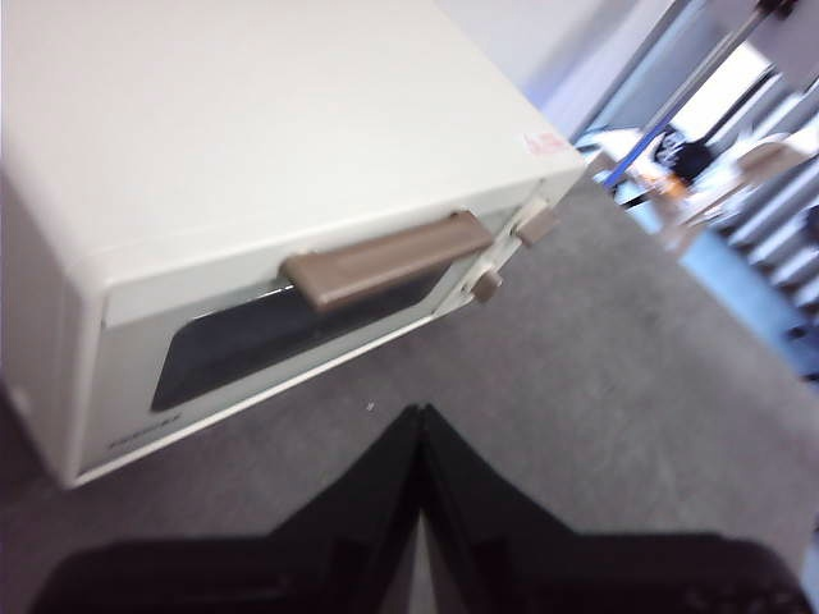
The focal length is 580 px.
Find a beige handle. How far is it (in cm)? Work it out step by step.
Position in the image: (383, 260)
Endpoints: (381, 236), (394, 286)
Size in the image = √((394 - 381)² + (286 - 236)²) = 52 px
Actual size ≈ 2.6 cm
Distance = focal length × actual size / size in the image = 580 × 2.6 / 52 = 29.0 cm
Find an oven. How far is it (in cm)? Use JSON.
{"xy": [255, 191], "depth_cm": 24.8}
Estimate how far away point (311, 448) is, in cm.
42.3
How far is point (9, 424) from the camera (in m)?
0.344
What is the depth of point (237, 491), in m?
0.381
